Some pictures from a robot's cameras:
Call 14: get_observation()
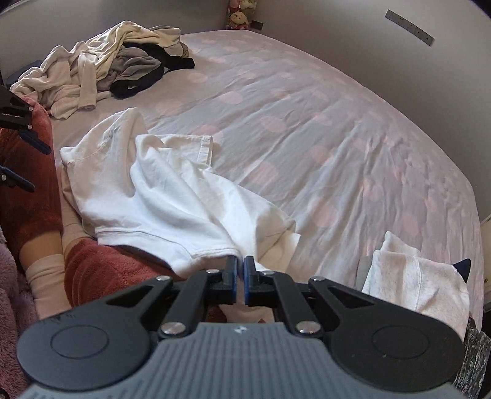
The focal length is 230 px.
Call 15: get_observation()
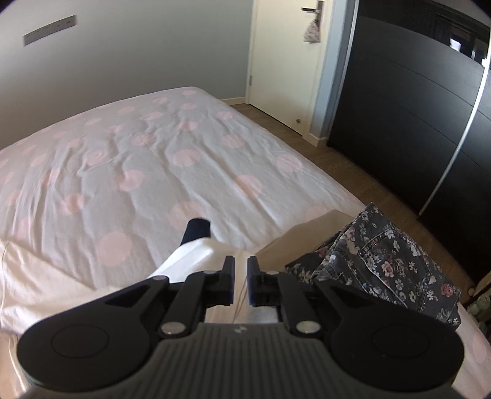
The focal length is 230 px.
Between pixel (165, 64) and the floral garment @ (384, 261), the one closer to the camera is the floral garment @ (384, 261).
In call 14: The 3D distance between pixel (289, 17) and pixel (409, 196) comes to 200.6 centimetres.
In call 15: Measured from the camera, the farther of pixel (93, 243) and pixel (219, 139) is pixel (219, 139).
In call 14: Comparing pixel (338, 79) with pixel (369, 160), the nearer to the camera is pixel (369, 160).
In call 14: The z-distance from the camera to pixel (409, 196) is 54.2 centimetres.
